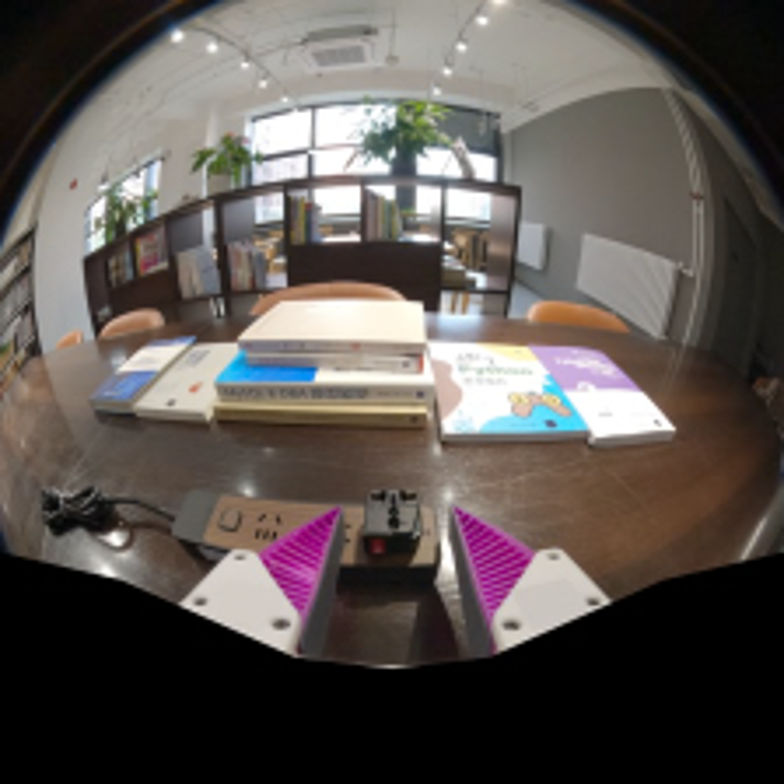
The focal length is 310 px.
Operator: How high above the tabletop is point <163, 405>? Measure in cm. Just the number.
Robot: 1.7
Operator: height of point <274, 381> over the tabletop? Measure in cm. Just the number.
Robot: 5.1
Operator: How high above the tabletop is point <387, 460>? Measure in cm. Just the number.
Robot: 0.0
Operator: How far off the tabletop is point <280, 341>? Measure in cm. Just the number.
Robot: 8.6
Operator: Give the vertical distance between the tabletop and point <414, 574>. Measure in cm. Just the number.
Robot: 1.9
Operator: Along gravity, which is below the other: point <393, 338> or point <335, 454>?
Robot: point <335, 454>
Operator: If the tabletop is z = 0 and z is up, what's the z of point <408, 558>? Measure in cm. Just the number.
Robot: 3.3
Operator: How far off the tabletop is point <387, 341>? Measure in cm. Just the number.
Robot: 8.9
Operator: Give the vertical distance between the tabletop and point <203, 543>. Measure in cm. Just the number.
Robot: 3.1
